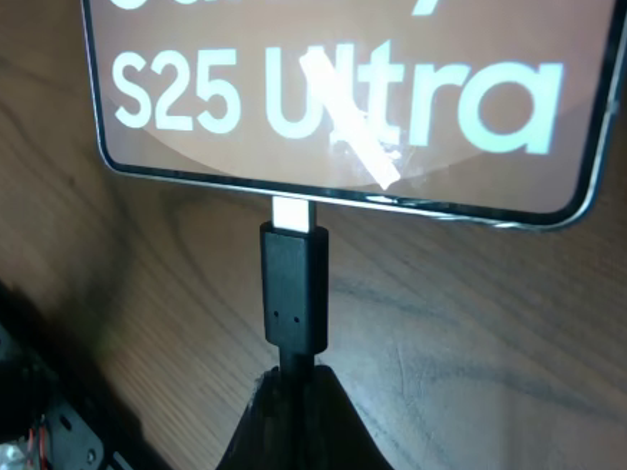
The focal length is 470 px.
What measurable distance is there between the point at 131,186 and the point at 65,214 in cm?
8.4

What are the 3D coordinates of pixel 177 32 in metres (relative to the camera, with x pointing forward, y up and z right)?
(0.069, 0.031, -0.021)

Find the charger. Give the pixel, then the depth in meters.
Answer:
(296, 285), 0.082 meters

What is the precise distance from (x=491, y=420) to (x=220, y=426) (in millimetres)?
175

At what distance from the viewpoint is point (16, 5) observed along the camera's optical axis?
1.514 feet

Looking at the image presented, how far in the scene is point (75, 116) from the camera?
0.405m

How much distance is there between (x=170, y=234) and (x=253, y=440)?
0.300 meters

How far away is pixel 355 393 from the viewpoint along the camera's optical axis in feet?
0.906

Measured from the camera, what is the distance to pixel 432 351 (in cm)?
25.9

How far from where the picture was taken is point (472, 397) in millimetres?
248

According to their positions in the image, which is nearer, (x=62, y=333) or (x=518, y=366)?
(x=518, y=366)

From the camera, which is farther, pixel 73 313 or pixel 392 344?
pixel 73 313

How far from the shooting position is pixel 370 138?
0.208ft

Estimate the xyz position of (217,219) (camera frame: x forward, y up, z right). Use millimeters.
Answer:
(328, 11, -69)

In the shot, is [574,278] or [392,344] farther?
[392,344]

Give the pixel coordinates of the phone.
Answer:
(347, 98)

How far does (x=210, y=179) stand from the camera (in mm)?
75

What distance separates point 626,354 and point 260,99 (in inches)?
9.01

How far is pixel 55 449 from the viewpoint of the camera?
0.347 m
